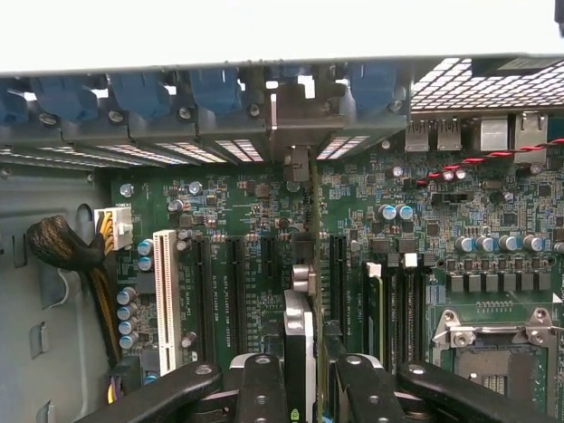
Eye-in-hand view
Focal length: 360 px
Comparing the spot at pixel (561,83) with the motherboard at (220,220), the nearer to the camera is the spot at pixel (561,83).
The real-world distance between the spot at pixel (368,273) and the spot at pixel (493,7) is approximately 159mm.
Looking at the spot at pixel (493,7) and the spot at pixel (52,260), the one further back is the spot at pixel (52,260).
